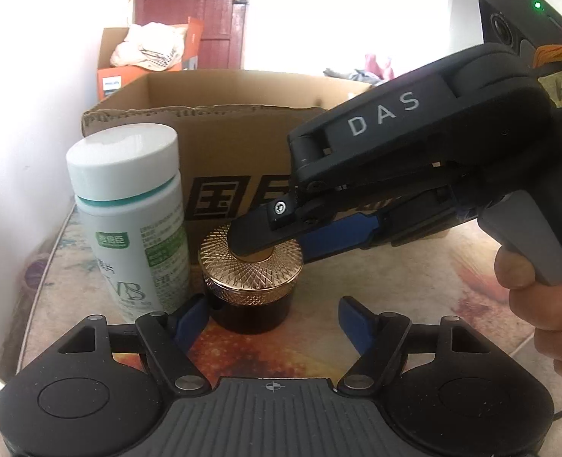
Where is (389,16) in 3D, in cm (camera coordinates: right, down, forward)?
(84.5, -163.1, 163.2)

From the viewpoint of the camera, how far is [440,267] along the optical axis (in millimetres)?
224

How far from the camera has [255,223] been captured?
126 mm

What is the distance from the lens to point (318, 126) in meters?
0.078

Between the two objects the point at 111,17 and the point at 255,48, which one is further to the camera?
the point at 255,48

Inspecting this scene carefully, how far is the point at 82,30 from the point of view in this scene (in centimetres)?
80.3

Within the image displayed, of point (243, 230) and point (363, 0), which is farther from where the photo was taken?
point (363, 0)

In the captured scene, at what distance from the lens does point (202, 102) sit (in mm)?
313

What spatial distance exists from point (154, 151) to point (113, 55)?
4.443ft

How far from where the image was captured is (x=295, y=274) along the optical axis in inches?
5.40

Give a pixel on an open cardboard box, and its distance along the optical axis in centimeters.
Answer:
(232, 142), 14.6 centimeters

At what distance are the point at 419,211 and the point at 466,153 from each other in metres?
0.067

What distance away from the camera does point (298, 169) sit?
80 mm

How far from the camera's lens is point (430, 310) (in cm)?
18.4

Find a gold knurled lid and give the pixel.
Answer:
(250,268)

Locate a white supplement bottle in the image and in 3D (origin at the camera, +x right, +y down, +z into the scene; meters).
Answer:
[133,218], at (-0.058, -0.004, 0.102)

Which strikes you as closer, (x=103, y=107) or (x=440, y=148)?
(x=440, y=148)

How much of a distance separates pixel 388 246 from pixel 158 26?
1507 mm

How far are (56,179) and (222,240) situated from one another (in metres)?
1.107

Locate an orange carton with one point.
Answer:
[138, 71]

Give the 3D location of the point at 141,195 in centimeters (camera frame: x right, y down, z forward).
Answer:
(-5.5, -1.3, 10.2)
